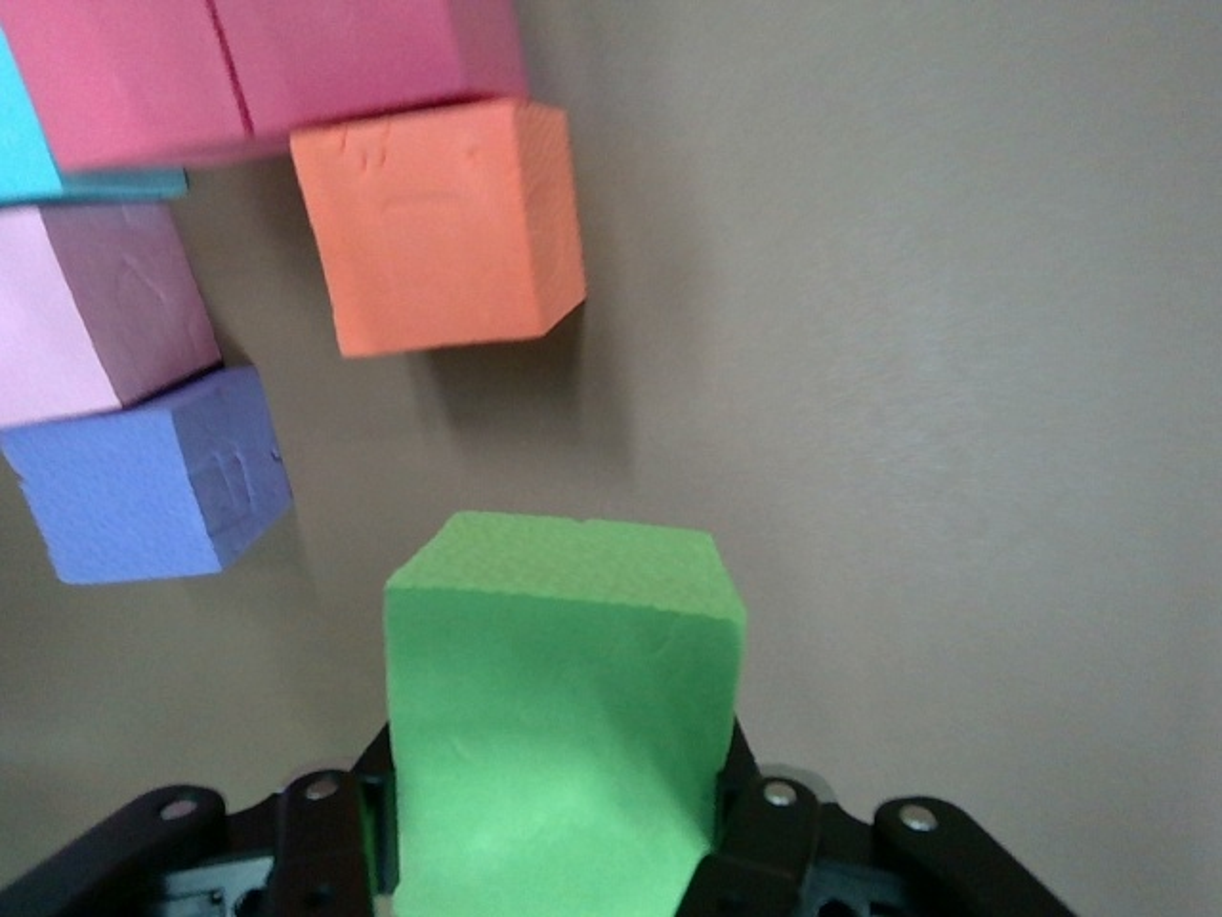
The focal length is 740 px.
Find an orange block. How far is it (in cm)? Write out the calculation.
Pixel: (443, 209)
Edges: (425, 112), (459, 344)
Size in the image = √((459 - 425)² + (344 - 112)²) = 234 px
Actual size ≈ 5.9 cm
Depth = focal length × actual size / size in the image = 740 × 5.9 / 234 = 18.7 cm
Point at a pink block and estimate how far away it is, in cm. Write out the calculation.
Pixel: (104, 319)
Edges: (104, 205), (110, 407)
Size in the image = √((110 - 104)² + (407 - 205)²) = 202 px
Actual size ≈ 6.5 cm
Depth = focal length × actual size / size in the image = 740 × 6.5 / 202 = 23.8 cm
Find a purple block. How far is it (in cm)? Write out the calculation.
Pixel: (163, 488)
Edges: (129, 410), (175, 575)
Size in the image = √((175 - 129)² + (575 - 410)²) = 171 px
Actual size ≈ 5.8 cm
Depth = focal length × actual size / size in the image = 740 × 5.8 / 171 = 25.1 cm
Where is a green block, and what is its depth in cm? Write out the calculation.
Pixel: (562, 650)
Edges: (390, 715), (732, 715)
Size in the image = 732 - 390 = 342 px
Actual size ≈ 5.7 cm
Depth = focal length × actual size / size in the image = 740 × 5.7 / 342 = 12.3 cm
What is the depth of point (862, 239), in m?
0.233
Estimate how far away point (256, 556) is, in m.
0.316
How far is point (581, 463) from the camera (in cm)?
27.7
